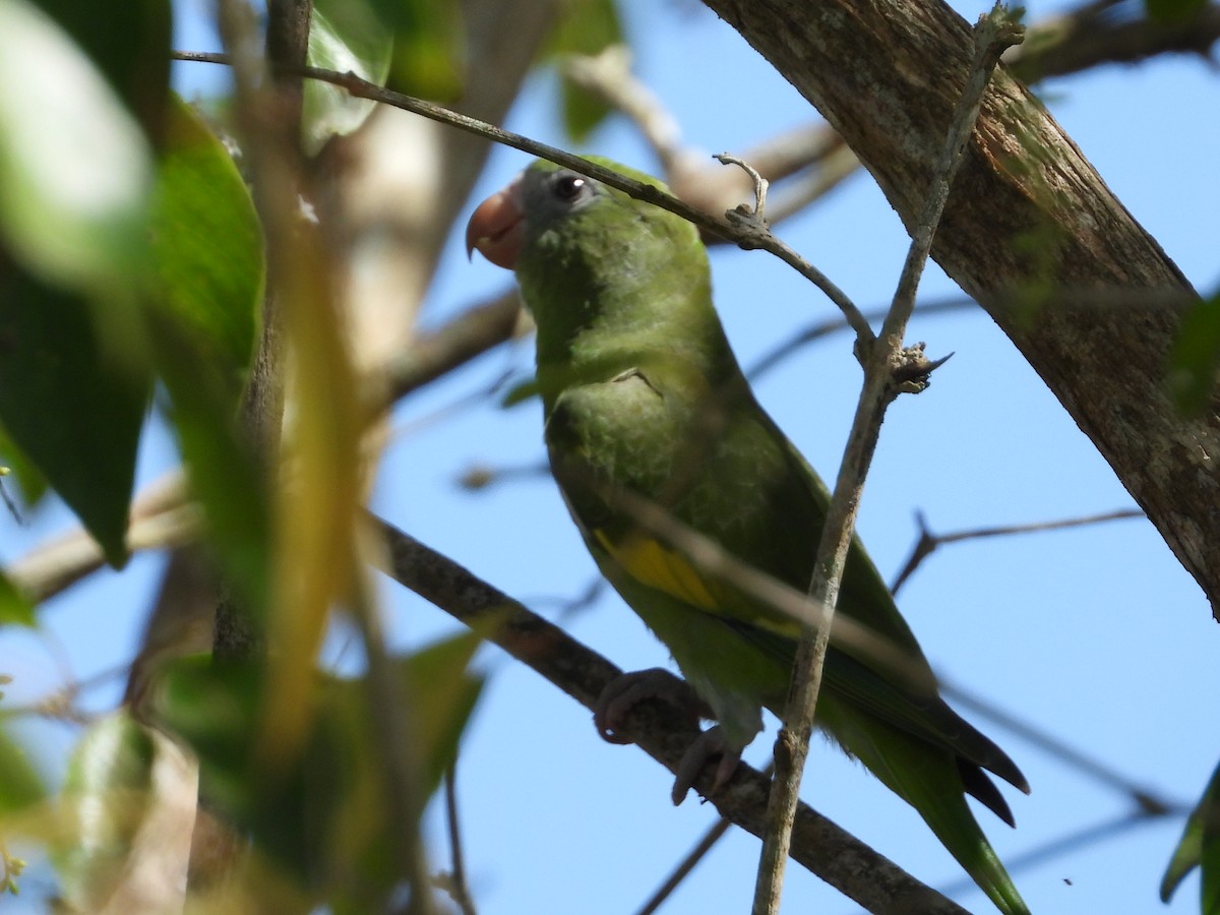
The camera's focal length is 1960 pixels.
Prompt: is the spot at pixel 1090,402 nearer to camera compared to the blurred leaf @ 209,337
[1] Yes [2] No
Response: [2] No

Prompt: please estimate depth for the spot at pixel 326,348
[1] 53.1 cm [2] 31.9 cm
Response: [2] 31.9 cm

Prompt: The spot at pixel 120,66 or the thin twig @ 592,169: which one is nearer the camera?
[1] the spot at pixel 120,66 [2] the thin twig @ 592,169
Response: [1] the spot at pixel 120,66

Prompt: Find the depth of the spot at pixel 724,519.
[1] 69.5 cm [2] 113.0 cm
Response: [1] 69.5 cm

Prompt: How far is the blurred leaf @ 209,337 away from the thin twig @ 592,169?
[1] 11.2 cm [2] 4.0 cm [3] 6.7 cm [4] 2.4 cm
Response: [1] 11.2 cm

